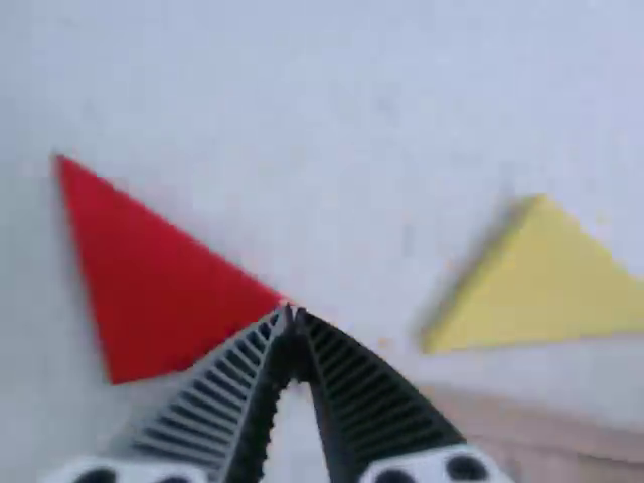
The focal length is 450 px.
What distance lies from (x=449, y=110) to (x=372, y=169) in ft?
0.115

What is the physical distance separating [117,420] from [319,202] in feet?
0.293

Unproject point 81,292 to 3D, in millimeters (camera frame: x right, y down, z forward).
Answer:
(-71, 15, 135)

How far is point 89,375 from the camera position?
13.4cm

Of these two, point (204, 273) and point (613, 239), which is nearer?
point (204, 273)

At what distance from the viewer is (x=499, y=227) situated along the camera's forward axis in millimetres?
157

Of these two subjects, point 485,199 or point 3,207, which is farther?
point 485,199

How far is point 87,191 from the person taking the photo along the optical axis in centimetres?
13.2

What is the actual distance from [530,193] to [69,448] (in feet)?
0.549

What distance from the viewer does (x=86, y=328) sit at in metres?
0.134

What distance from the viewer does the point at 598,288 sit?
5.94 inches

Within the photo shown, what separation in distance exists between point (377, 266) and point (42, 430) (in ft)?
0.363

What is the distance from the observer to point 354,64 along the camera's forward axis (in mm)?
154

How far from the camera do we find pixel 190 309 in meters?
0.136

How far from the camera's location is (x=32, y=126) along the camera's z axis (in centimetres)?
13.6

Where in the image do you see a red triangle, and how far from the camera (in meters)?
(152,283), 0.134 meters

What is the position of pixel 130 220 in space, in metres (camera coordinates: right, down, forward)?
(-0.056, -0.006, 0.134)
